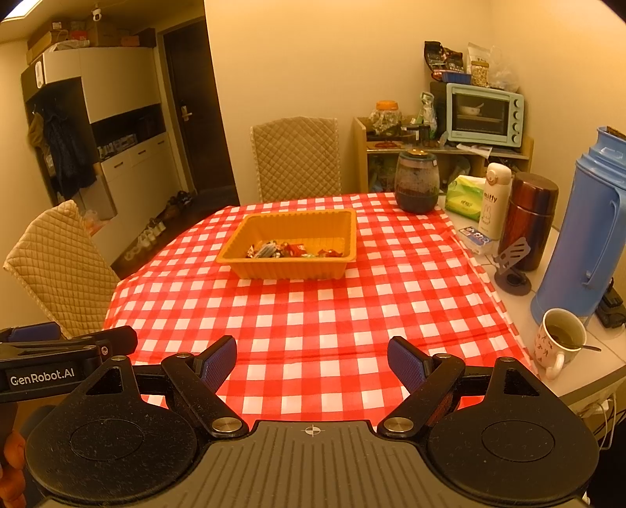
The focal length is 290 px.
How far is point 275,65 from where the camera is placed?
1.293 m

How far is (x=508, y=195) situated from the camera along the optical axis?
564 mm

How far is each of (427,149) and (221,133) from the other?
8.396 feet

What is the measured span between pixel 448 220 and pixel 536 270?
275 mm

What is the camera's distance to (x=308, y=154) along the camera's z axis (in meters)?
1.373

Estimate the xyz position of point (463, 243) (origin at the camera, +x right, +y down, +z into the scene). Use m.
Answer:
(0.349, -0.061, 0.611)

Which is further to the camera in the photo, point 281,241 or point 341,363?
point 281,241

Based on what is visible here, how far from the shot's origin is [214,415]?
0.197 feet

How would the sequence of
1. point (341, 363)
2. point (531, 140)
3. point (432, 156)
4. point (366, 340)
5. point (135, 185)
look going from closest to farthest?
point (341, 363) < point (366, 340) < point (432, 156) < point (531, 140) < point (135, 185)

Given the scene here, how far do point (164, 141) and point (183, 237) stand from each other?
269.9 cm

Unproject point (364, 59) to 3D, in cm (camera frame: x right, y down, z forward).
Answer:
(27.5, -112.8, 125.6)

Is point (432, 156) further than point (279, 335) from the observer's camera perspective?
Yes

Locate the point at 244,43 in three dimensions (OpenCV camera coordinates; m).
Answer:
(-0.374, -1.240, 1.213)

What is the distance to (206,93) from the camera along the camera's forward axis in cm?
268.0

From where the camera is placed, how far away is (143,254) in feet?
7.536

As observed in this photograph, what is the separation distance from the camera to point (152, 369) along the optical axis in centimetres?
8.4

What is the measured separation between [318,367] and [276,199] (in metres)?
1.206

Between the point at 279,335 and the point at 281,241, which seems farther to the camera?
the point at 281,241

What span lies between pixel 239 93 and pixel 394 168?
0.985 m

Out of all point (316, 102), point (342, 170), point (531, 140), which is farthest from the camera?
point (342, 170)

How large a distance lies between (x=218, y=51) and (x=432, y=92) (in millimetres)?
1197

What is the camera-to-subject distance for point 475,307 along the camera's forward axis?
1.536 ft

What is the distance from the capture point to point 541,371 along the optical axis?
33.1 centimetres
